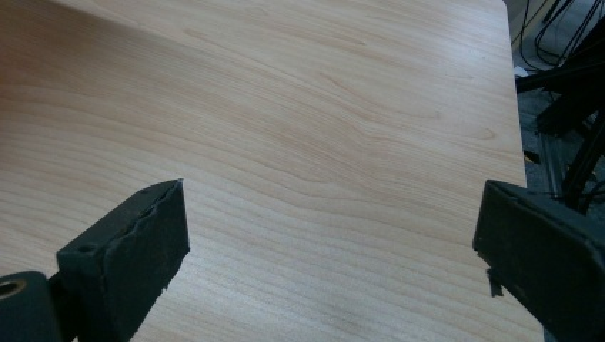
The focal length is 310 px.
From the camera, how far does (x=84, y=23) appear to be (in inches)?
9.54

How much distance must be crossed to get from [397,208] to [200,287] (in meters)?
0.12

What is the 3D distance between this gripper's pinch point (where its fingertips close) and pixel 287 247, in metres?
0.07

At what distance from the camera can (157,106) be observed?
0.21 meters

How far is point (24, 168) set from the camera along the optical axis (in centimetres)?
17.0

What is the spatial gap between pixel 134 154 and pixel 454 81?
0.26m

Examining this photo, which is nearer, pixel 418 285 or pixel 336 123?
pixel 418 285

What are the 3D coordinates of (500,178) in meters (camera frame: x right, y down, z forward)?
(0.137, 0.006, 0.214)

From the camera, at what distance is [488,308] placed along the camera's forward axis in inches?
6.41

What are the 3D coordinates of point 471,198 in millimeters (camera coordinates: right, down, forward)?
(110, 18, 200)

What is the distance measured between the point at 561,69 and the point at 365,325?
4.470ft

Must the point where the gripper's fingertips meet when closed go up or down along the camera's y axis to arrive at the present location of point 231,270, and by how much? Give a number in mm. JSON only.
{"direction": "down", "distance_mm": 44}

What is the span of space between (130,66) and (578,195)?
1.43m

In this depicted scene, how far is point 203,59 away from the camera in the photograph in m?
0.24

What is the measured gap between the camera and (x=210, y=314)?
14.4 cm

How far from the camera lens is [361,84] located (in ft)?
0.81

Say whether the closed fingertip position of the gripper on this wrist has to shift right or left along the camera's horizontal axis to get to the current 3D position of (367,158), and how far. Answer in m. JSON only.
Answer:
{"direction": "right", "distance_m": 0.035}

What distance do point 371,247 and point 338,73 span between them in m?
0.14

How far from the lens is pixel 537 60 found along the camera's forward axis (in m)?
1.49

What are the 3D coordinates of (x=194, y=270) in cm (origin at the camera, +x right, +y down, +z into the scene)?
(-5.3, 4.9, 15.3)

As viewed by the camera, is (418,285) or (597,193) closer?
(418,285)

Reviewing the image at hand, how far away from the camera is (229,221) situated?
170 mm

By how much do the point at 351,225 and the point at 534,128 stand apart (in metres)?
1.49

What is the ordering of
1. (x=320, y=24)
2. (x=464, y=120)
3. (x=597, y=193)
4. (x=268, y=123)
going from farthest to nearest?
(x=597, y=193) > (x=320, y=24) > (x=464, y=120) > (x=268, y=123)

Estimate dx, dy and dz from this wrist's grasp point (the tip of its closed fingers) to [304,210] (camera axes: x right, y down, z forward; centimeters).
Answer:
(-0.7, 1.6, 6.7)

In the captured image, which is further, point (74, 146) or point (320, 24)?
point (320, 24)

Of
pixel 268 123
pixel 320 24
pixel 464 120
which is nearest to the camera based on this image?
pixel 268 123
